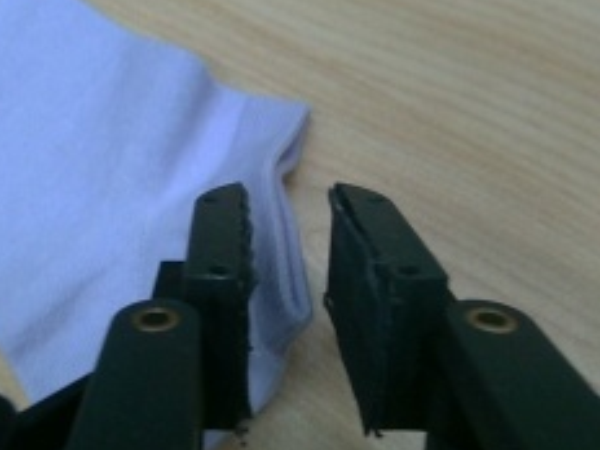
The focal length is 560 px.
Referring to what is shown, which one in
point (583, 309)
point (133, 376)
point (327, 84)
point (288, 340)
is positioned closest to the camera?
point (133, 376)

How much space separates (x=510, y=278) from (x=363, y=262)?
6.1cm

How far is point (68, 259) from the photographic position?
13.1 cm

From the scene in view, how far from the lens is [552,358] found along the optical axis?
6.7cm

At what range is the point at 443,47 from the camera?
15.5 centimetres

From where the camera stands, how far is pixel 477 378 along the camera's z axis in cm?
6.3

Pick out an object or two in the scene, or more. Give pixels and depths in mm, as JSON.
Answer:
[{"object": "sock", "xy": [29, 130], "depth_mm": 145}]

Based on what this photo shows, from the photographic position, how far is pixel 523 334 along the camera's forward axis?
0.071 metres

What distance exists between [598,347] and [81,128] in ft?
0.434

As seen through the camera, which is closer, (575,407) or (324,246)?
(575,407)

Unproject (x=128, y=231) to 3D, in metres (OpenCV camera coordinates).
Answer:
(-0.042, 0.002, 0.132)

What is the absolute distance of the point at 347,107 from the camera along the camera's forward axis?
0.148 metres

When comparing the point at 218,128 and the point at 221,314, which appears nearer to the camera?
the point at 221,314

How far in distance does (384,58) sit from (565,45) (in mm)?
48

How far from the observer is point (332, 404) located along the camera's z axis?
0.396ft

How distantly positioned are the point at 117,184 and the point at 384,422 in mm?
89

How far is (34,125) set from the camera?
145mm

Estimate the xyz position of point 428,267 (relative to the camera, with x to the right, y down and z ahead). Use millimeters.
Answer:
(17, 6, 77)
